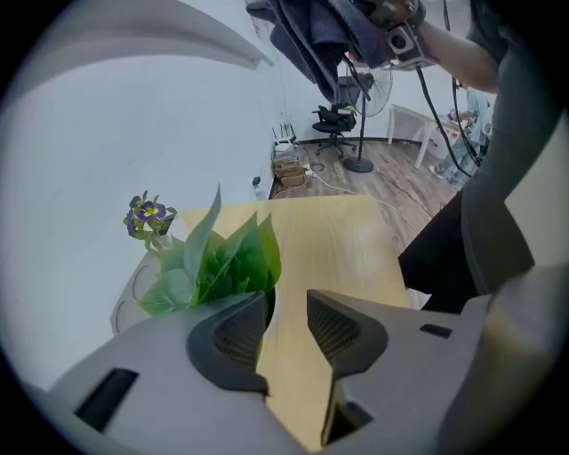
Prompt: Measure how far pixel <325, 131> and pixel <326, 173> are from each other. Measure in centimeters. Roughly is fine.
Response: 72 cm

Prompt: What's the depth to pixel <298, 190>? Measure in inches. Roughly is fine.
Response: 59 in

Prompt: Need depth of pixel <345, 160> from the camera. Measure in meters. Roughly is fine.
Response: 1.67 m

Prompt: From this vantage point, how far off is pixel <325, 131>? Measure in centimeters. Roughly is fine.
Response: 168 cm

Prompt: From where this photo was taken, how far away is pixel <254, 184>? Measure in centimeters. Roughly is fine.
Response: 107 cm

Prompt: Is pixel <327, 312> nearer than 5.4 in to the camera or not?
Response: yes

